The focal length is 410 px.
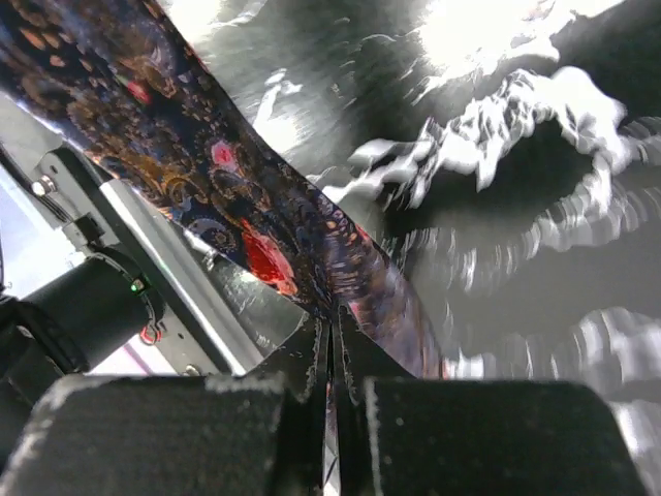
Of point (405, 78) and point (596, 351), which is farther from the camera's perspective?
point (596, 351)

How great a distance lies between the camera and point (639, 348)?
0.478 feet

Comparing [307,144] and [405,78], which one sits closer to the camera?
[405,78]

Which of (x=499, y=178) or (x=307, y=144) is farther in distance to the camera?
(x=307, y=144)

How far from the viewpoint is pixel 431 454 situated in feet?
0.109

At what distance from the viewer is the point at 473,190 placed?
0.471 feet

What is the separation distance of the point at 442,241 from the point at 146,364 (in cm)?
32.9

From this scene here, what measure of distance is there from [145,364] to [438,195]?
1.106 ft

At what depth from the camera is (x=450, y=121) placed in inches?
5.29

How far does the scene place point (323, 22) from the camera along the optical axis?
136 millimetres

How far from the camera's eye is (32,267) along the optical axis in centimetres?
39.3

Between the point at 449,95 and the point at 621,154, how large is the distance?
0.053m

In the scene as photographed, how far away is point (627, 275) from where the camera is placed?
13.4 centimetres

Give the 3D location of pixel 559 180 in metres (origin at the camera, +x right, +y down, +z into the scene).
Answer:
(0.072, -0.023, 0.128)

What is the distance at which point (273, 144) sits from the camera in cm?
17.4

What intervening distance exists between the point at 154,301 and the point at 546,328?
248mm

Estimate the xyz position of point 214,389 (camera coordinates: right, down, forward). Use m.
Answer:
(-0.010, 0.011, 0.033)
